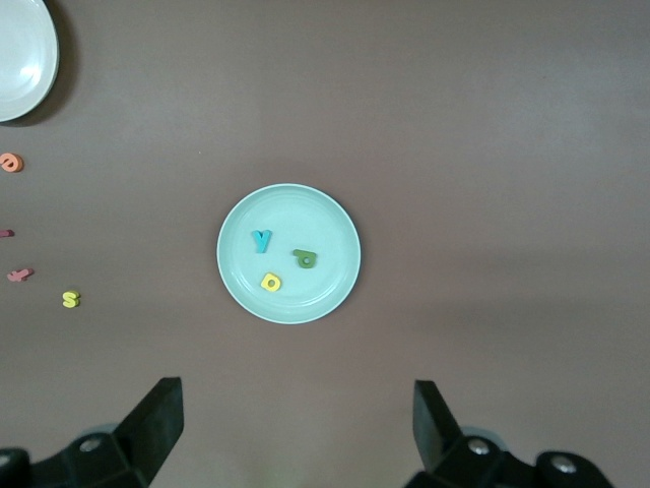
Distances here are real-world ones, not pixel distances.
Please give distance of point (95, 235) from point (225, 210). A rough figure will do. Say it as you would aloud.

Twenty centimetres

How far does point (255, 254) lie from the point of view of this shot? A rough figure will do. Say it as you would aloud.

Fifty-six centimetres

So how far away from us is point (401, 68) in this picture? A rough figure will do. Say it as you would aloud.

Fifty-one centimetres

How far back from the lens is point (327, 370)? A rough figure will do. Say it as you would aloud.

Sixty centimetres

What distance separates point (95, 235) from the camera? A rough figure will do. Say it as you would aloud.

Fifty-seven centimetres

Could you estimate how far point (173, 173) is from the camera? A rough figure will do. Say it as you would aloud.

Fifty-five centimetres

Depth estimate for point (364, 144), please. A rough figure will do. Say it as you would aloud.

Fifty-four centimetres

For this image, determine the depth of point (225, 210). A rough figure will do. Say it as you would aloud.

Fifty-six centimetres

